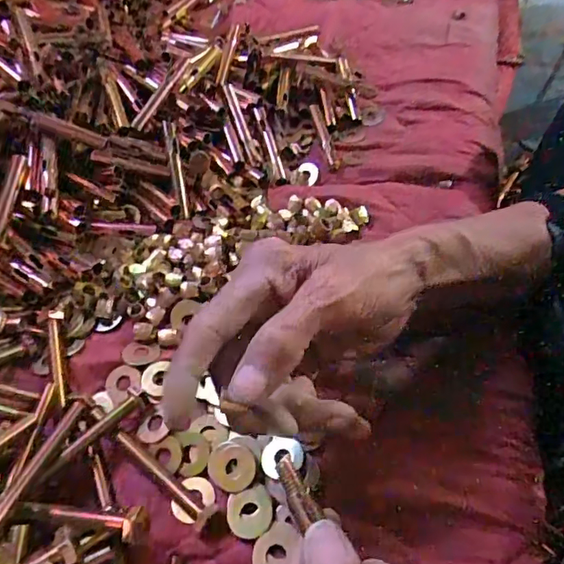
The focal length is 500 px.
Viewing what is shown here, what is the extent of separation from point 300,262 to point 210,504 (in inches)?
5.68

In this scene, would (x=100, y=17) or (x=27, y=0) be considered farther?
(x=100, y=17)

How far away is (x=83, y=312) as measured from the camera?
1.179ft

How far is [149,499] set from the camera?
0.285m

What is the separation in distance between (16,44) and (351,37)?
0.347 meters

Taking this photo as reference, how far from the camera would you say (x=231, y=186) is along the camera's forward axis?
16.78 inches

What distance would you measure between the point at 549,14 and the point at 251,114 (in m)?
1.489

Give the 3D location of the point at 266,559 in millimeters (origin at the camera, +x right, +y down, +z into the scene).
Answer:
(-8, 143, 259)

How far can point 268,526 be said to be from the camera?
270 mm

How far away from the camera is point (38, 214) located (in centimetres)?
37.5

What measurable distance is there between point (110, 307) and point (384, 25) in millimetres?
457

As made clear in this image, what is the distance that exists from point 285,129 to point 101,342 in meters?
0.255

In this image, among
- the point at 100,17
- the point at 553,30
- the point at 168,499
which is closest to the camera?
the point at 168,499

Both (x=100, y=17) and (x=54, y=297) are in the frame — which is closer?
(x=54, y=297)

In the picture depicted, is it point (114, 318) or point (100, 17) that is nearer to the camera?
point (114, 318)

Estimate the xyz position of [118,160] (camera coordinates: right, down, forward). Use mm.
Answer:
(-133, -99, 412)

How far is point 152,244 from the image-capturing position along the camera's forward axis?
15.42 inches

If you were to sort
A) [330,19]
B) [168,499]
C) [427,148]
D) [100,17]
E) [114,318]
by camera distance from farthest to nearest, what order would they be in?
1. [330,19]
2. [100,17]
3. [427,148]
4. [114,318]
5. [168,499]

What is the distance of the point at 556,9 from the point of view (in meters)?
1.507

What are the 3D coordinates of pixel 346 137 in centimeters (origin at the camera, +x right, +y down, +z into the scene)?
(6.1, -13.7, 47.4)

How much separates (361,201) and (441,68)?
227 mm

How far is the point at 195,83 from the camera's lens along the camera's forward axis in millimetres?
438

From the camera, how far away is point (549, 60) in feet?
4.588
